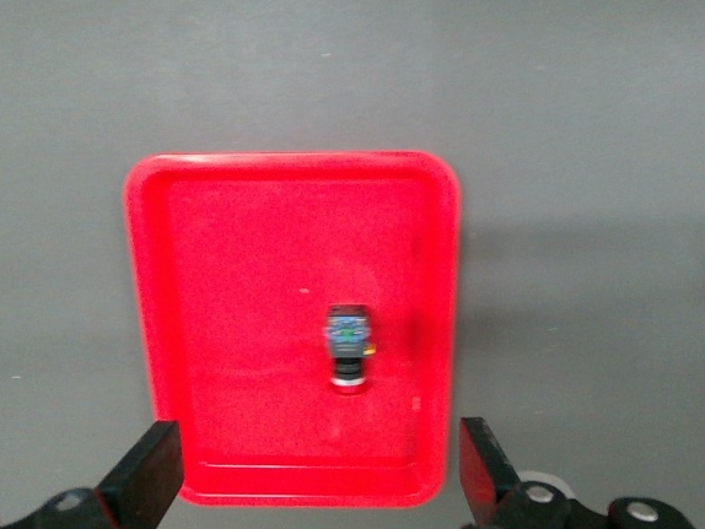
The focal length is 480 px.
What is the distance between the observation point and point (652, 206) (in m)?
0.395

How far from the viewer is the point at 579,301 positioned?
0.419 meters

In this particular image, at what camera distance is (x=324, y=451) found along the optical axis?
0.463 meters

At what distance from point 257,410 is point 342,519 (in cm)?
15.2

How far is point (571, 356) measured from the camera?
0.433 metres

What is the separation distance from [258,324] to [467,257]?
0.635ft

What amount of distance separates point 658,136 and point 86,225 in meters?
0.480

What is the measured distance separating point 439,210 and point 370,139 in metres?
0.080

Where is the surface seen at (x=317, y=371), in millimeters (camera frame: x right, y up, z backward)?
(-33, -99, -439)

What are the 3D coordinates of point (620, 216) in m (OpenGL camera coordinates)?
(0.225, 0.040, -0.398)

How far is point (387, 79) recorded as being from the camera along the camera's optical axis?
372mm

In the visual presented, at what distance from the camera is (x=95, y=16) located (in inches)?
14.32

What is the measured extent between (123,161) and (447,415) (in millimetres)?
361

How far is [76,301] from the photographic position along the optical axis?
42.6cm

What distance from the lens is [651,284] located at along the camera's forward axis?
0.413 meters

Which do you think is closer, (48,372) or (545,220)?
(545,220)

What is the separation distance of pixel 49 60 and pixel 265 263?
0.758 ft

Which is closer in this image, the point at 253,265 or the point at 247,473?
the point at 253,265

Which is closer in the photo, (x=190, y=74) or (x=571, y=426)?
(x=190, y=74)

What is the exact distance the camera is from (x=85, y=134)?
387 millimetres

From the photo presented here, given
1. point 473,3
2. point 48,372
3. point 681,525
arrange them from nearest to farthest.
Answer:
point 681,525
point 473,3
point 48,372

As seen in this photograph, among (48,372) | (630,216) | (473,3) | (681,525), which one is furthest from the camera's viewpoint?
(48,372)

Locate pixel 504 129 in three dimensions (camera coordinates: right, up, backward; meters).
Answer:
(0.121, 0.108, -0.381)
